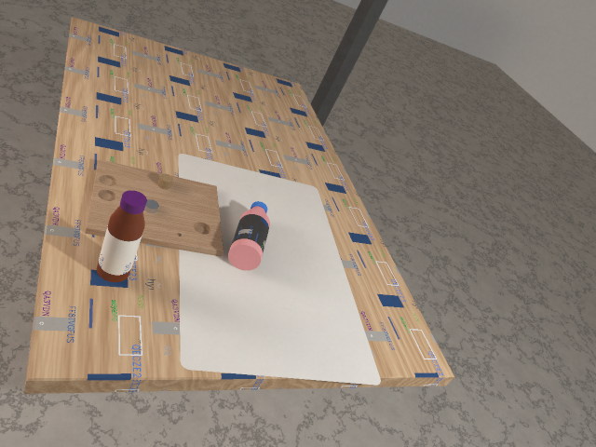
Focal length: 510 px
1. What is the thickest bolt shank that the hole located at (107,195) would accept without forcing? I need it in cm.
2.7
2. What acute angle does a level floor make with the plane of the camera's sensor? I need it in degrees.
56
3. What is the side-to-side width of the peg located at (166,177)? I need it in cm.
2.2
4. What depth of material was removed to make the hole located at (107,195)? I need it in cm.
0.6
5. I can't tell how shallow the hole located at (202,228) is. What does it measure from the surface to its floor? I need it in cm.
0.9
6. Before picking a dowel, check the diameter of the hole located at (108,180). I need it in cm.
2.8
